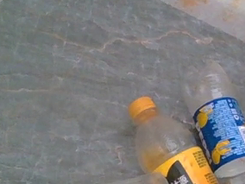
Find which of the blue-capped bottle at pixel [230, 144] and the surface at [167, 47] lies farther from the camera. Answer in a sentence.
Of the blue-capped bottle at pixel [230, 144] and the surface at [167, 47], the one farther from the camera is the surface at [167, 47].
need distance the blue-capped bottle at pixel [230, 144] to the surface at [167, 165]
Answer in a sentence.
Measured point to point, the blue-capped bottle at pixel [230, 144] and the surface at [167, 165] are 81mm apart.
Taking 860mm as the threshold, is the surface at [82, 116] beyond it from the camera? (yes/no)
No
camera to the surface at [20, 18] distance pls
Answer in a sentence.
Along the camera's viewing axis, the surface at [20, 18] is 469mm out.
